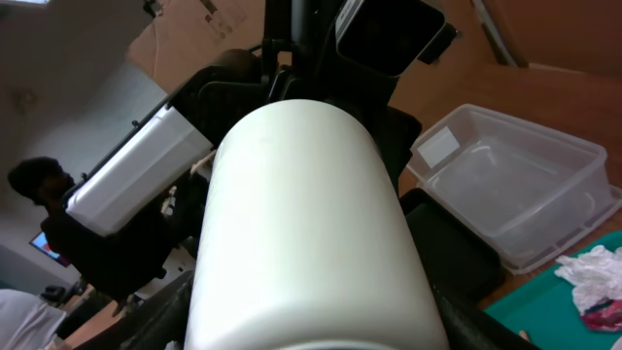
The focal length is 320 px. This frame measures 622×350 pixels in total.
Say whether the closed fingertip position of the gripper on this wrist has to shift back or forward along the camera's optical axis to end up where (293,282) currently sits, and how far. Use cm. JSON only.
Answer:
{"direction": "back", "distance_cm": 3.1}

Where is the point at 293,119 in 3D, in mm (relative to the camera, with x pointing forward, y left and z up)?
(105, 5, 18)

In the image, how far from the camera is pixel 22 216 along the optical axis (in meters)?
3.590

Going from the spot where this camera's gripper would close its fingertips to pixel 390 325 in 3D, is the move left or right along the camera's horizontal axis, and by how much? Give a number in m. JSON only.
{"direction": "right", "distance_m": 0.016}

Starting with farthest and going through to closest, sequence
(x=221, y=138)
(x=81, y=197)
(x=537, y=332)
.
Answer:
(x=537, y=332) → (x=81, y=197) → (x=221, y=138)

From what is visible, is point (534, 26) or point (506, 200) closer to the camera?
point (506, 200)

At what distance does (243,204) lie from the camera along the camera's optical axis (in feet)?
0.275

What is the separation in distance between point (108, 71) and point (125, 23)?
21.38 inches

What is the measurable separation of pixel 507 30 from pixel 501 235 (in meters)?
0.630

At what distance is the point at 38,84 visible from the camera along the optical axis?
335.0 cm

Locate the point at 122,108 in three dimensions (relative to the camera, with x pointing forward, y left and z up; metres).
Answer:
(3.519, 2.081, 0.735)

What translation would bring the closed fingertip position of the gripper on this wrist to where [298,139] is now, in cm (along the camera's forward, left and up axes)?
(0.3, 0.3, 4.5)

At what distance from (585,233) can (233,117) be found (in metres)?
0.499

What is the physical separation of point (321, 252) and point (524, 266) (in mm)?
508

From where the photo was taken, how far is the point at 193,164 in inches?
11.30

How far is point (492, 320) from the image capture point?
0.065m

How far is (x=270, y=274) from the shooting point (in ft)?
0.218

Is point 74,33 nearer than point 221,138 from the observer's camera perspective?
No

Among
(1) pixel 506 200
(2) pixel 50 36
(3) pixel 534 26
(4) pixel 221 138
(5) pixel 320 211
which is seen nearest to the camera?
(5) pixel 320 211

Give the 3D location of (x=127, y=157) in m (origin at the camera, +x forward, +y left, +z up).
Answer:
(0.283, 0.163, 0.014)

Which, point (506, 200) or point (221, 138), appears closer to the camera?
point (221, 138)

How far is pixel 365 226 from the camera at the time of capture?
0.078m

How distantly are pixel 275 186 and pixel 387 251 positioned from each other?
0.033 m

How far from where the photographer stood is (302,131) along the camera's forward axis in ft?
0.329

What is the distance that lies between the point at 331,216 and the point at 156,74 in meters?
0.933

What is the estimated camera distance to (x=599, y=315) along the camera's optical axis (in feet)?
1.159

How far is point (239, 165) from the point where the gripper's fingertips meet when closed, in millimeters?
43
